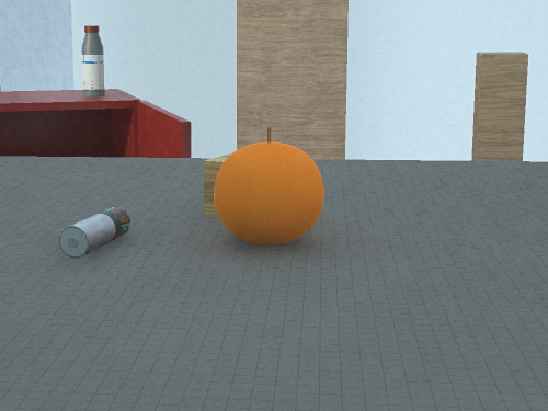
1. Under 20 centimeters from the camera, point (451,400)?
No.
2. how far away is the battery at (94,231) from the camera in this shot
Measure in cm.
65.3
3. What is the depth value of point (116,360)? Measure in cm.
45.7
